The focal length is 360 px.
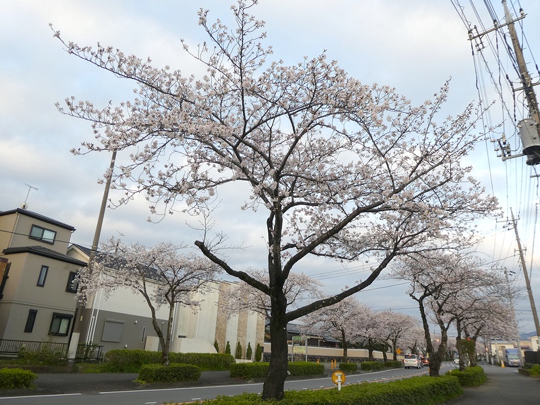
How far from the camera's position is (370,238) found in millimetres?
10531

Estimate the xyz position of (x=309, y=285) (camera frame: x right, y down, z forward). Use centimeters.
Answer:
(322, 674, 2956)

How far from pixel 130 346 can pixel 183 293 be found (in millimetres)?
7970

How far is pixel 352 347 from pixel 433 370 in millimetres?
48540

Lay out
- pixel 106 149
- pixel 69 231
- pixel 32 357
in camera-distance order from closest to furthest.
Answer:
pixel 106 149 < pixel 32 357 < pixel 69 231

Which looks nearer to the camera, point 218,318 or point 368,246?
point 368,246

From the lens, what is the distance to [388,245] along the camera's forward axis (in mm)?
10695

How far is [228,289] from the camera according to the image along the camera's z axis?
2969cm

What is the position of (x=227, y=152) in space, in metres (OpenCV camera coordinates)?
(-0.96, -1.14, 8.26)

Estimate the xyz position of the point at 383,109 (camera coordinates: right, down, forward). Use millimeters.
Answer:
(2434, -2013, 7812)

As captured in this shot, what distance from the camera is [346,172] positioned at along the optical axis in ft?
29.0

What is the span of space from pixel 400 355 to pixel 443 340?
6374 cm

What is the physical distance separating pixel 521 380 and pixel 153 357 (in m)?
25.6

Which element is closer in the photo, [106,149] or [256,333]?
[106,149]

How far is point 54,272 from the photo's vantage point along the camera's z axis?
24234 millimetres

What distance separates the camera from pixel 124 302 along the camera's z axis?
26.6 metres

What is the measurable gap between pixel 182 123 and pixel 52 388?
39.1ft

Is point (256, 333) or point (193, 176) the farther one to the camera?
point (256, 333)

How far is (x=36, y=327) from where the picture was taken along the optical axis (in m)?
22.5

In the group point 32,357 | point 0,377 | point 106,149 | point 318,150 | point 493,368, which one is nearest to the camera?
point 106,149

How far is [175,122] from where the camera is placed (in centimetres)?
728

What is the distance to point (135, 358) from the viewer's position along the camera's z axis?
21.1 m

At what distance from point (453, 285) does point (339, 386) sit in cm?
1088
